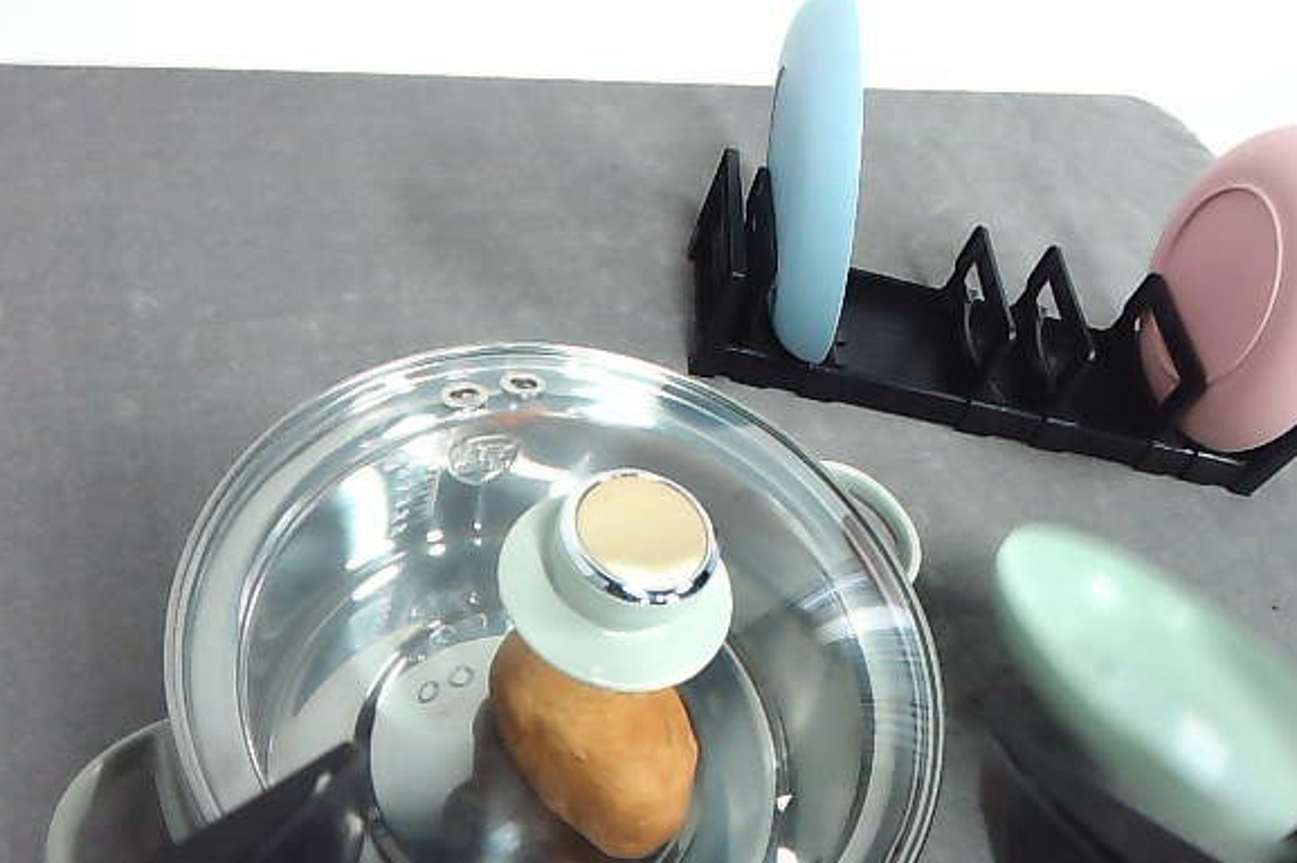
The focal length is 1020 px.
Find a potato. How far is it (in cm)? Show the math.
Position in the image: (608, 756)
Endpoints: (498, 721), (691, 789)
Apparent size = sqrt((691 - 498)**2 + (789 - 721)**2) = 205 px
Actual size ~ 7.4 cm
Distance from the camera = focal length * actual size / apparent size = 1020 * 7.4 / 205 = 36.8 cm
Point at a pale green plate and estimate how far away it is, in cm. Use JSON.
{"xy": [1208, 733], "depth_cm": 45.4}
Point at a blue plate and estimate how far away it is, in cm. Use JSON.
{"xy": [812, 158], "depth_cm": 50.0}
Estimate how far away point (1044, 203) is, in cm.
88.7
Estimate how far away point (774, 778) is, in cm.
42.3
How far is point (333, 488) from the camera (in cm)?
35.0
